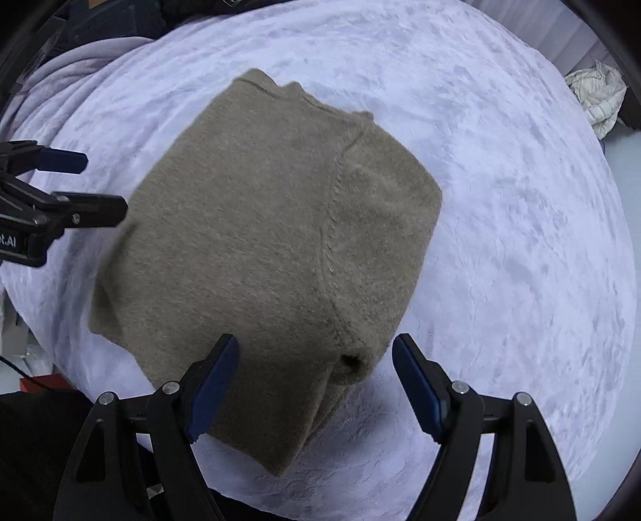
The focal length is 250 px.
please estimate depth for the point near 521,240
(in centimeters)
20.2 centimetres

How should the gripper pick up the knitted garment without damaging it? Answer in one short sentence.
Pinch a fold of the fabric gently and lift slowly so the knit doesn't stretch or snag.

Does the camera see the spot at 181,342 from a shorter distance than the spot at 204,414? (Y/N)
N

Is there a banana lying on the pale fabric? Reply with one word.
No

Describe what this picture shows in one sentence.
A brownish, knitted garment lies folded on a round surface covered in pale, plush fabric, with black robot gripper fingers reaching in from the left and bottom edges.

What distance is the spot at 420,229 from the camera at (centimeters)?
16.4 centimetres

